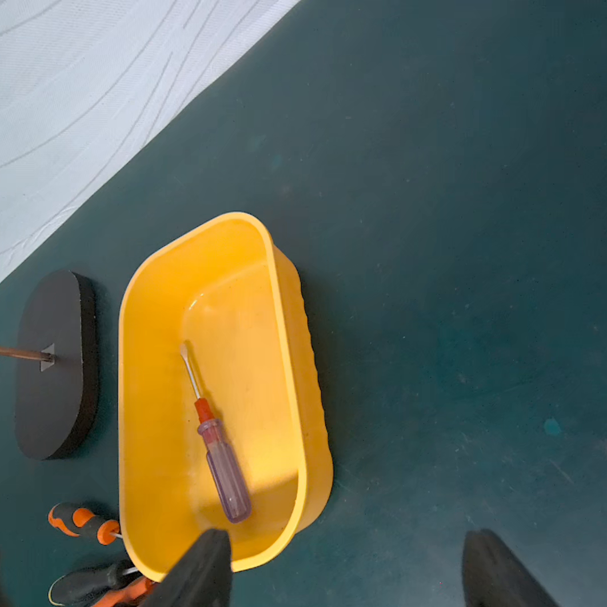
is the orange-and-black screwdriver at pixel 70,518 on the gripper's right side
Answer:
nope
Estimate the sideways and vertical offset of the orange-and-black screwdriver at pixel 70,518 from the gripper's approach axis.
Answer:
left by 26.1 centimeters; down by 23.2 centimeters
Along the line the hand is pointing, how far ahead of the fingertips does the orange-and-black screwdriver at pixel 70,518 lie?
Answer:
about 20.2 centimeters
